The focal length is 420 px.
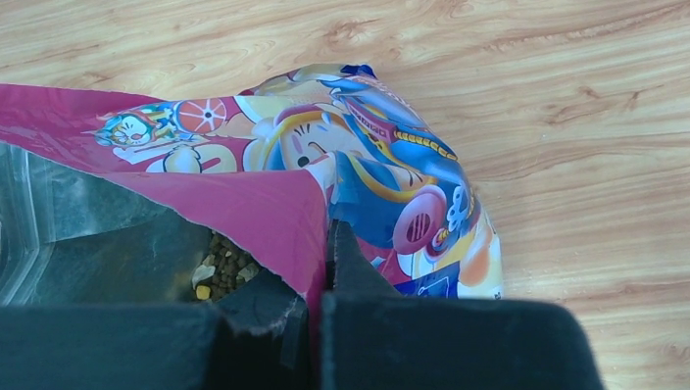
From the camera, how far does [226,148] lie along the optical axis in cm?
14.2

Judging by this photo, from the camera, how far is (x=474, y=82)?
41.1cm

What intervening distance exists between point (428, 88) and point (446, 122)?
0.039m

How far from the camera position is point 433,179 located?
0.175m

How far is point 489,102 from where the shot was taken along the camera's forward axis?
1.336ft

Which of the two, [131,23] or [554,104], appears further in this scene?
[131,23]

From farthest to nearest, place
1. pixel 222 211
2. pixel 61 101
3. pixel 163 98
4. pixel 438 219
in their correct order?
pixel 163 98
pixel 438 219
pixel 61 101
pixel 222 211

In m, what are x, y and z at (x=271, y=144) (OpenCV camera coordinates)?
(-0.026, -0.018, 0.148)

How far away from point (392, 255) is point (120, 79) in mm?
444

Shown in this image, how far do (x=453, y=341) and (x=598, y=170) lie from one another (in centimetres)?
42.1

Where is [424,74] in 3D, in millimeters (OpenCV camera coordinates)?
(80, -121, 419)

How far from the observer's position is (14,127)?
0.132 metres

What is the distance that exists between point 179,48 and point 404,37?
0.822ft

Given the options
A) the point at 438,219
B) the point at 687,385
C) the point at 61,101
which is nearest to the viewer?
the point at 61,101

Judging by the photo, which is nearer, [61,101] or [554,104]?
[61,101]

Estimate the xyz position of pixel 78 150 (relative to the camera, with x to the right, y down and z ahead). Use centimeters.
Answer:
(-8.3, -1.4, 13.0)

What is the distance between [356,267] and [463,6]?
15.74 inches

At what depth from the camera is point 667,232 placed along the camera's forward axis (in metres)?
0.374

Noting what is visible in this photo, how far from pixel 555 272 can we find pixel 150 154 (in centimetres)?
36.8

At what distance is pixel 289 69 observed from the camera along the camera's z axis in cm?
44.2

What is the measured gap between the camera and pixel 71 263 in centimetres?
17.5

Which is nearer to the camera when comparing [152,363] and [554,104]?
[152,363]

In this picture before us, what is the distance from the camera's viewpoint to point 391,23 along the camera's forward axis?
16.89 inches
